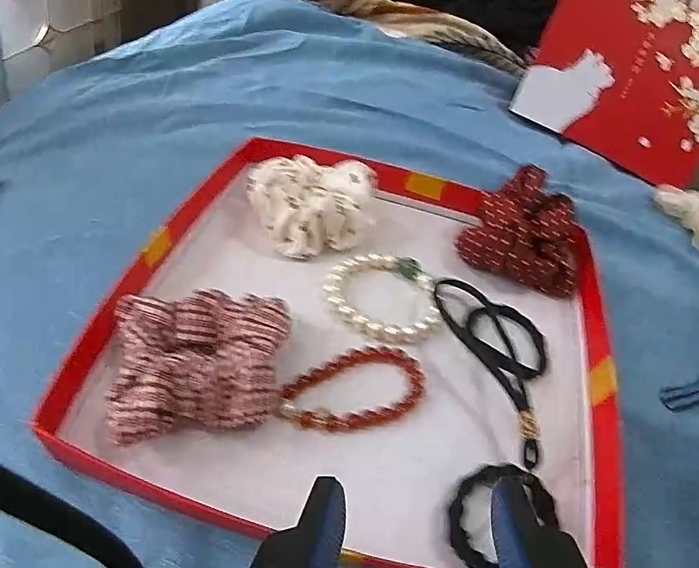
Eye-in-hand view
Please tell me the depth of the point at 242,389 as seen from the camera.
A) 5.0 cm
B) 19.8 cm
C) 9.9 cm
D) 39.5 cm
B
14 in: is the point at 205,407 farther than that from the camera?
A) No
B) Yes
A
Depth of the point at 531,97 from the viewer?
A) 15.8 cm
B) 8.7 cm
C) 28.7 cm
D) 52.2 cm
D
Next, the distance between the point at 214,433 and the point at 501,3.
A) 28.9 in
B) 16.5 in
A
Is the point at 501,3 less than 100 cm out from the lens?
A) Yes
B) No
A
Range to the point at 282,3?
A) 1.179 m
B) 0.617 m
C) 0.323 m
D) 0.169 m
B
